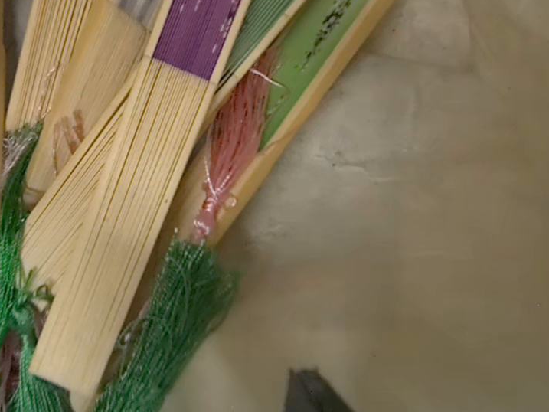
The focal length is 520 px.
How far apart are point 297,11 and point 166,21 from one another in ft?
0.178

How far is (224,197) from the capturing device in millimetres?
191

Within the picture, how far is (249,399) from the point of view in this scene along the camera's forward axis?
16.4 cm

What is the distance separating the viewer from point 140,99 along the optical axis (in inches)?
6.74

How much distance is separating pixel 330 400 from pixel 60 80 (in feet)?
0.480

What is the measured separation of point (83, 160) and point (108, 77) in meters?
0.033

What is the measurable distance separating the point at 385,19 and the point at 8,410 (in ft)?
0.718

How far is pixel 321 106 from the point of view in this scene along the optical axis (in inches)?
9.52

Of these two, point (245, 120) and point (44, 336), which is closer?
point (44, 336)

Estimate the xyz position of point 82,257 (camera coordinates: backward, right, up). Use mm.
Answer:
(-163, -62, -16)

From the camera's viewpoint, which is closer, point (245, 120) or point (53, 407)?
point (53, 407)

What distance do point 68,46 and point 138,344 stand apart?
0.108 m

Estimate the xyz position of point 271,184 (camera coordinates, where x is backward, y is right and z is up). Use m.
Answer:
(-0.227, -0.003, 0.009)

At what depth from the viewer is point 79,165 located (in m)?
0.170

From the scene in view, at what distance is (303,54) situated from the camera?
8.54 inches

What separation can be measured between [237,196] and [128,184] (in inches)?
1.70

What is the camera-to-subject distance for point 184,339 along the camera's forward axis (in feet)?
0.557

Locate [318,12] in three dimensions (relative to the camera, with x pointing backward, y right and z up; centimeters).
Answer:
(-22.2, 1.8, 7.6)

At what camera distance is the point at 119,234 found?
167 mm

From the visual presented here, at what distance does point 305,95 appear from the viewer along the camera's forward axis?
209 millimetres
